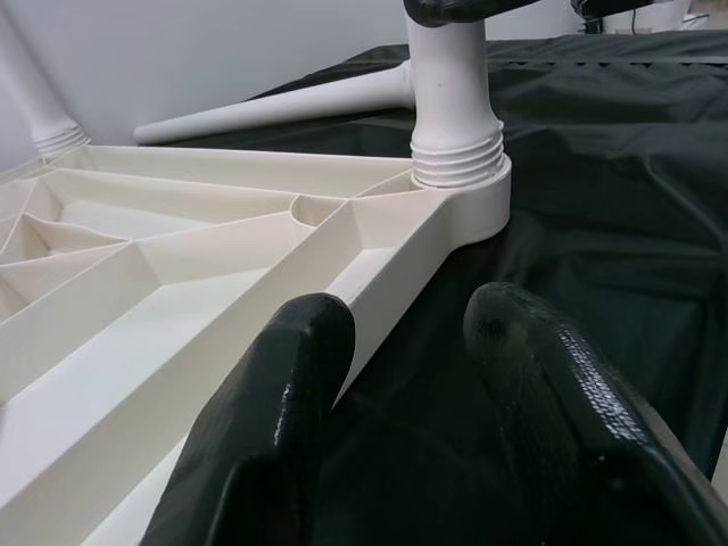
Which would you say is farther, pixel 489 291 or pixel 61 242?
pixel 61 242

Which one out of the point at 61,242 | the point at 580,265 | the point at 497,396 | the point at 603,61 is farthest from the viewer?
the point at 603,61

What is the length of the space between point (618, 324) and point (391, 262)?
0.309ft

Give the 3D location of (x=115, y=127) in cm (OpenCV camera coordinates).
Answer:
(-31.3, -17.8, 55.4)

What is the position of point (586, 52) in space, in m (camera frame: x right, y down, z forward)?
(0.253, -0.252, 0.511)

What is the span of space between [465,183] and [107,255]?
18.7 cm

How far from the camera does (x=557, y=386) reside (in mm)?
63

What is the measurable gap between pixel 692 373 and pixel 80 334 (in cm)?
26.2

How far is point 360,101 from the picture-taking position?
471 mm

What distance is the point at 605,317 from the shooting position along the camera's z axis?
0.173m

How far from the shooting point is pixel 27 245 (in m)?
0.318

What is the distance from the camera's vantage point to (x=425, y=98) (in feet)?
0.688

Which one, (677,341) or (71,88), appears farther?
(71,88)

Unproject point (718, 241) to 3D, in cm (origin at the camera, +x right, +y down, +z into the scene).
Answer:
(15.3, -1.3, 19.2)

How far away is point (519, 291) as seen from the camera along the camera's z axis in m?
0.091

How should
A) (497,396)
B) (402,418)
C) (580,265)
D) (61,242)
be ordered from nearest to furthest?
1. (497,396)
2. (402,418)
3. (580,265)
4. (61,242)

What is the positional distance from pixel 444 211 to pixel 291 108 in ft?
1.132

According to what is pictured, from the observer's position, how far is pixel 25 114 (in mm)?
484

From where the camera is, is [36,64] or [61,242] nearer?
[61,242]

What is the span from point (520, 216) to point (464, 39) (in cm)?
9.6

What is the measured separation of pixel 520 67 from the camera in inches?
20.06

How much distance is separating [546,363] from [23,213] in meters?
0.403

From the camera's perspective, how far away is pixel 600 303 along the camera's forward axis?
0.180 metres
